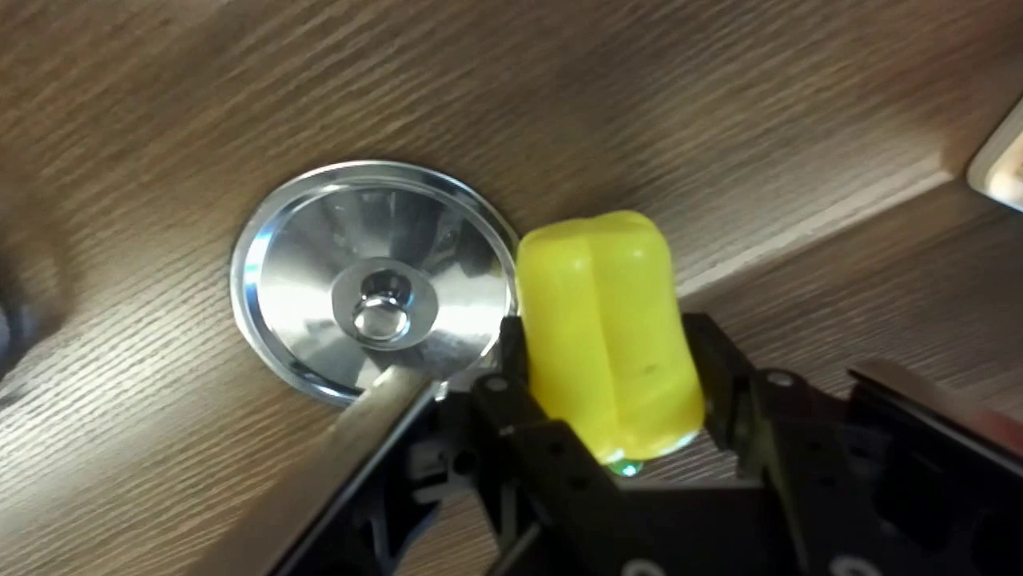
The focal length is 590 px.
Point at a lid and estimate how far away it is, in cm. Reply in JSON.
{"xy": [316, 289], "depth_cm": 19.7}
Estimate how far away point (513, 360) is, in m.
0.138
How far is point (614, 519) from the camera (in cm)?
7.7
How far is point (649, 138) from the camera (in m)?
0.176
